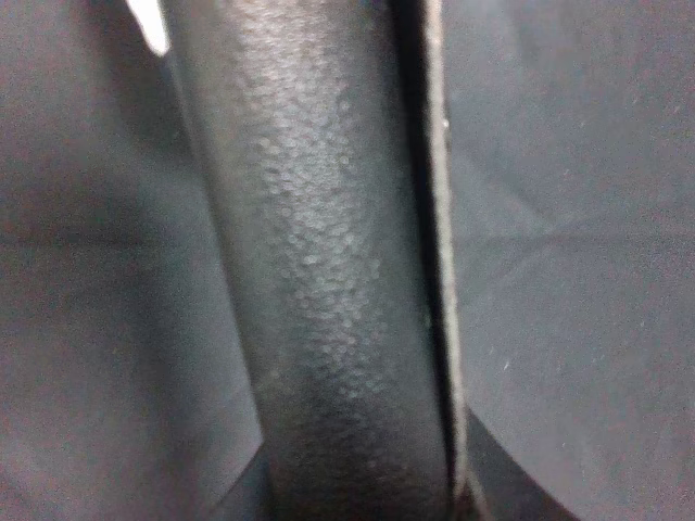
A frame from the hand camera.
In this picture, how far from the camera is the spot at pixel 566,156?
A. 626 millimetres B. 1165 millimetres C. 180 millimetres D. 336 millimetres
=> D.
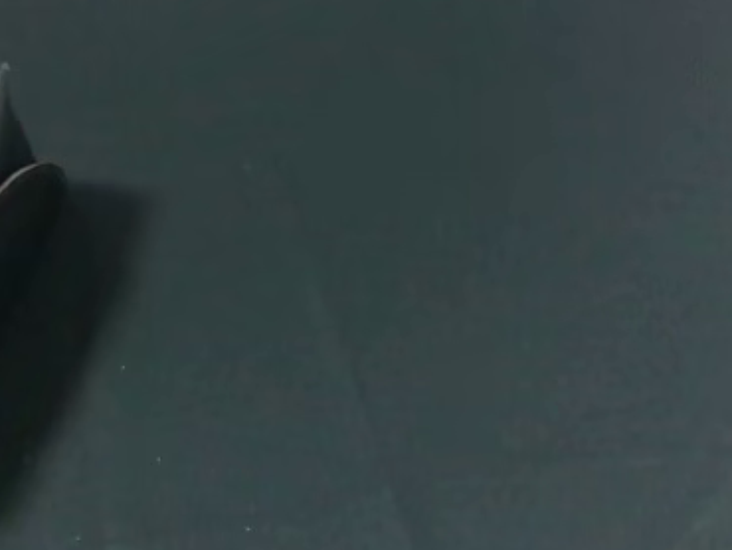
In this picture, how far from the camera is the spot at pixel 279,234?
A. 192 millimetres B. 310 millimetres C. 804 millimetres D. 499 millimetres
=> D.
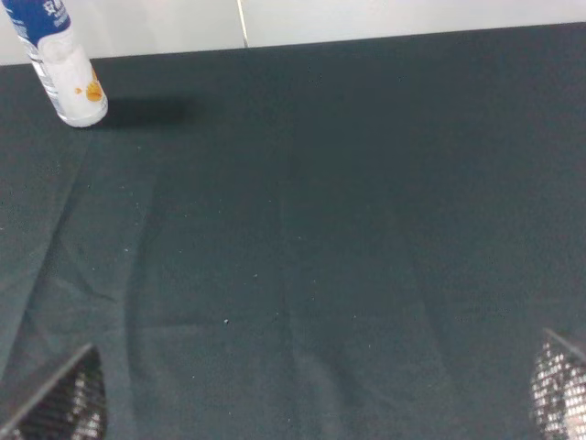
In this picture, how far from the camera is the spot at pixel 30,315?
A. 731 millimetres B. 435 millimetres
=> B.
